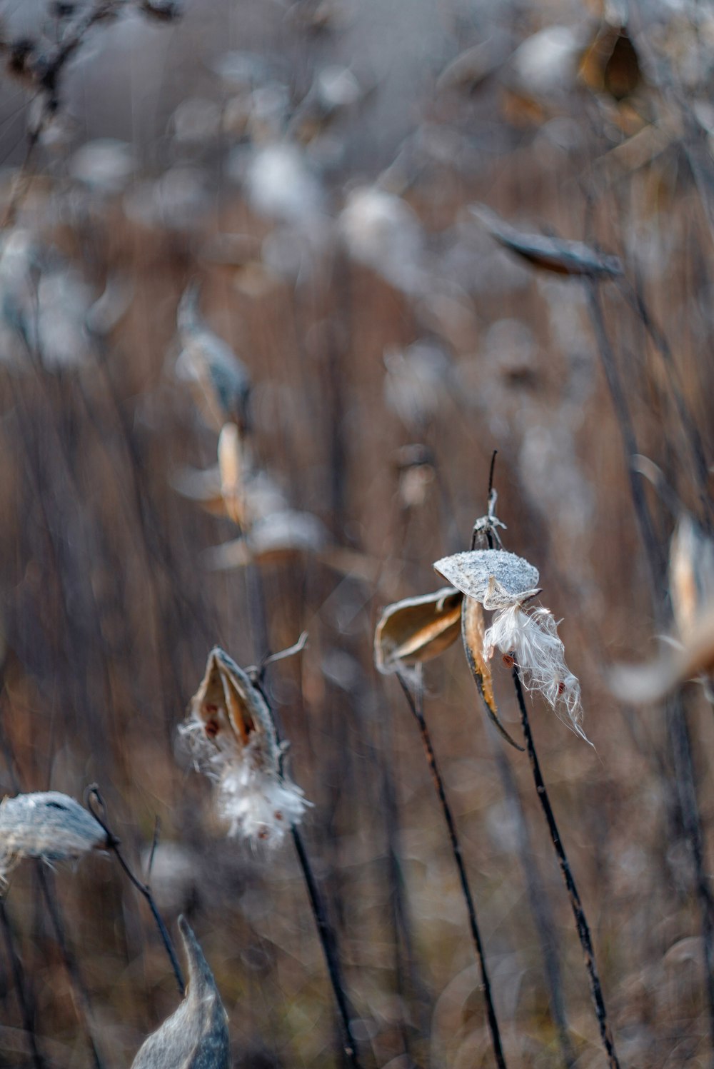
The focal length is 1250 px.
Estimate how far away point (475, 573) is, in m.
0.591
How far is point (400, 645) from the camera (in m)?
0.690
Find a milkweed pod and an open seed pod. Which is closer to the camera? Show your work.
Milkweed pod: pixel (548, 249), depth: about 80.5 cm
Open seed pod: pixel (480, 662), depth: about 60.8 cm
Comparison: 60.8 < 80.5
Closer: open seed pod
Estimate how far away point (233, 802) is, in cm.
71.5
